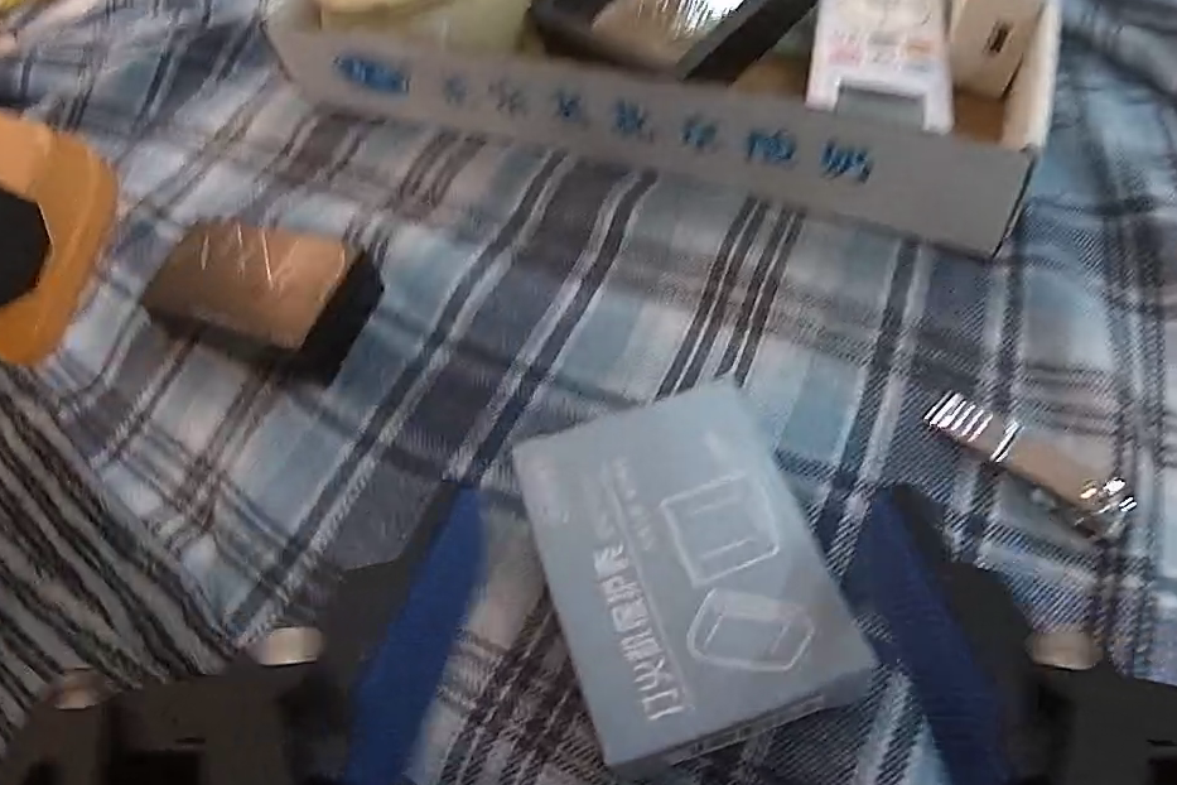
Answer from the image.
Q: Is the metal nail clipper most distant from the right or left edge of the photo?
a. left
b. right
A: a
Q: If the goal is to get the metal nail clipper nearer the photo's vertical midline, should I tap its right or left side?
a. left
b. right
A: b
